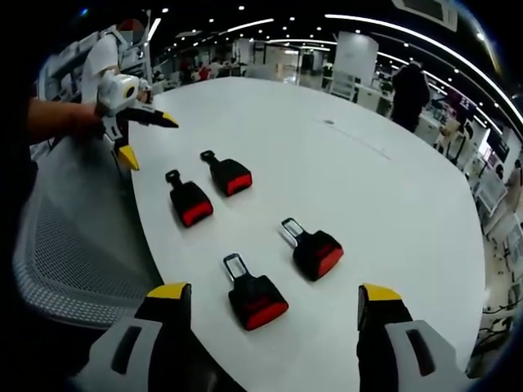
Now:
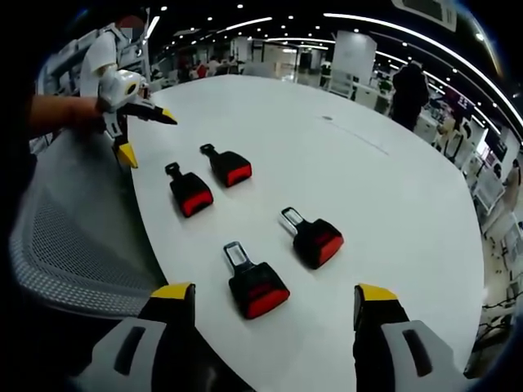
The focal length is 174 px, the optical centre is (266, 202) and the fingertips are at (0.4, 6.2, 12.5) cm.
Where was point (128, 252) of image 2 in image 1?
[128, 256]
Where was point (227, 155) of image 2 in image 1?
[227, 163]
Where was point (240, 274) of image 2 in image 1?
[240, 287]
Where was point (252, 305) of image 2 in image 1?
[252, 317]
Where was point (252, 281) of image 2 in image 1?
[251, 293]
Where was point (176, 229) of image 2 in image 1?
[177, 238]
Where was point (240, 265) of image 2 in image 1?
[240, 277]
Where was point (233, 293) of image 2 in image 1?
[233, 305]
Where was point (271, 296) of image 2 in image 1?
[270, 309]
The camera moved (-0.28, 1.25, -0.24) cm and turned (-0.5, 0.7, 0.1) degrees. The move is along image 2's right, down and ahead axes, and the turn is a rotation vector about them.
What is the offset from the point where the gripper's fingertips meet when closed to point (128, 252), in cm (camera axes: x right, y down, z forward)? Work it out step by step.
Same point in image 1: (128, 256)
Lens distortion: too large to triangulate
Estimated depth: about 17.6 cm
Right of the camera: about -19.1 cm
Down from the camera: about 6.9 cm
From the fingertips = (right, down, depth) - fingertips = (-19.1, 6.9, 17.6) - (0.4, 6.2, 12.5) = (-19.5, 0.7, 5.1) cm
Between the fingers? no
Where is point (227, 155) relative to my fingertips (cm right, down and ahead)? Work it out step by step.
Same point in image 1: (227, 163)
Lens distortion: small
Without the rotation = (227, 163) rotated by (0.5, -0.7, -0.1) degrees = (225, 161)
Shift in y = 161 - 155 = 6 px, too small to triangulate
Estimated depth: about 29.6 cm
Right of the camera: about -7.0 cm
Down from the camera: about -8.5 cm
From the fingertips = (right, down, depth) - fingertips = (-7.0, -8.5, 29.6) - (0.4, 6.2, 12.5) = (-7.4, -14.7, 17.1) cm
Between the fingers? no
